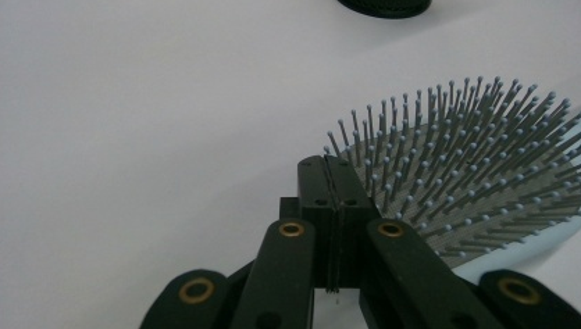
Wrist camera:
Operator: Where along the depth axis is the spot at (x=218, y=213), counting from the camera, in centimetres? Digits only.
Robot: 13
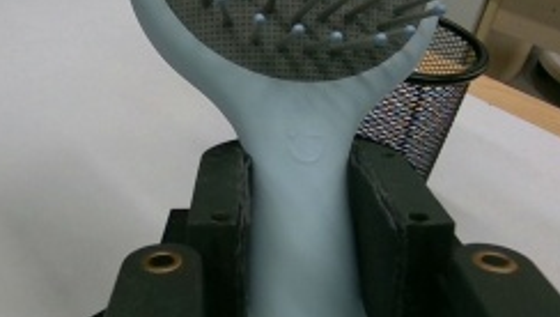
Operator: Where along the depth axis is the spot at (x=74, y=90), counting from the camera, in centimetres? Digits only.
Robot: 35
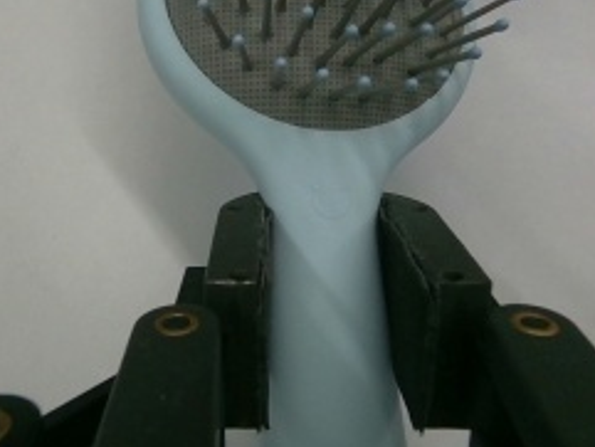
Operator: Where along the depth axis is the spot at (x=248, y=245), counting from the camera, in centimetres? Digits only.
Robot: 7
